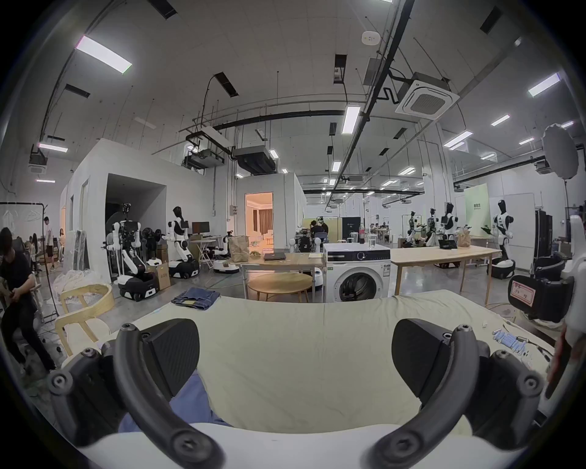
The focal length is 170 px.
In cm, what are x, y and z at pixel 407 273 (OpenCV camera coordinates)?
(255.5, 85.8, 330.1)

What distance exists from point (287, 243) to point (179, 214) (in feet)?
13.147

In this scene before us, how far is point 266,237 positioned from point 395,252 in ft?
17.927

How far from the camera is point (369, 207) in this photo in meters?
7.486

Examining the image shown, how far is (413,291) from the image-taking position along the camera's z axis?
234.8 cm

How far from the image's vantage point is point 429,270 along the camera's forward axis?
318.7cm

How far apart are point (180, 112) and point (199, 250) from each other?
4898 millimetres

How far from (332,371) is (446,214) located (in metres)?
4.556

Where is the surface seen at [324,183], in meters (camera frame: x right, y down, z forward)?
(1.601, -2.638, 8.522)

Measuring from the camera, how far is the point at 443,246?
5.493ft

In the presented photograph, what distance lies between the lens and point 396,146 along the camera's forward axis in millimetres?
7165

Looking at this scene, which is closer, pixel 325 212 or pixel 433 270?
pixel 433 270

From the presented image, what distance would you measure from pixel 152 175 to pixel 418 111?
627.9cm

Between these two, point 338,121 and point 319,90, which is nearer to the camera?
point 319,90

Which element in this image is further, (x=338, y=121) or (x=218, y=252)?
(x=338, y=121)

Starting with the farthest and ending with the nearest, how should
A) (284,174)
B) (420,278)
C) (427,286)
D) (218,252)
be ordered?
(284,174), (218,252), (420,278), (427,286)

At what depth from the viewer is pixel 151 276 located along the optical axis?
217.0cm

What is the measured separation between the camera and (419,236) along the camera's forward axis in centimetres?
549.0

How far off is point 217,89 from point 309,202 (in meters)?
5.989

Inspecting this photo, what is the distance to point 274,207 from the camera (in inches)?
253.72

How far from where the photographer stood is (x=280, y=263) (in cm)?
158.8

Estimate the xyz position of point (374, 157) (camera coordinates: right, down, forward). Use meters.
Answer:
(4.342, -4.159, 8.117)

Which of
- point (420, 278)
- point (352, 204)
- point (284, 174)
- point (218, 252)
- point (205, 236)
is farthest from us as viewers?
point (352, 204)
